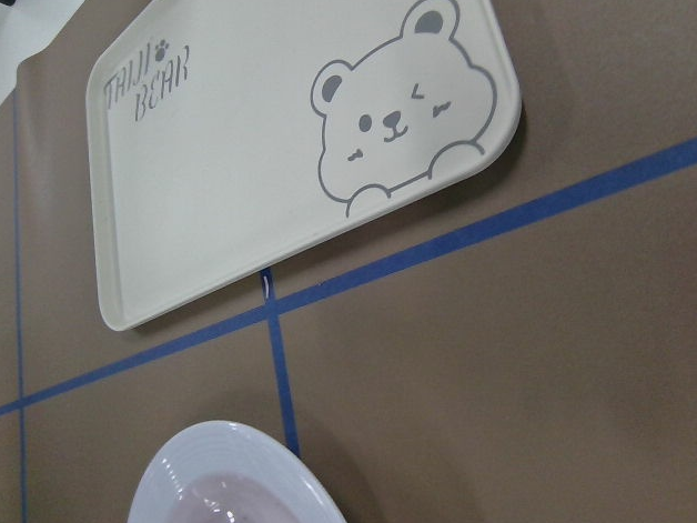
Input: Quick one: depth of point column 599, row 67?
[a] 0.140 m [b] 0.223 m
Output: [b]
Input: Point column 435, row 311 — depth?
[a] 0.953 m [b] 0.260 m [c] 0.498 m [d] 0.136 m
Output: [b]
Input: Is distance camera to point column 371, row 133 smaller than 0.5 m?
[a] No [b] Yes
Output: [b]
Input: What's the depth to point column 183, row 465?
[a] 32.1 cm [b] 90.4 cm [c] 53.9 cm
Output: [a]
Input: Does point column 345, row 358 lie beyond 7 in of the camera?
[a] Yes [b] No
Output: [a]
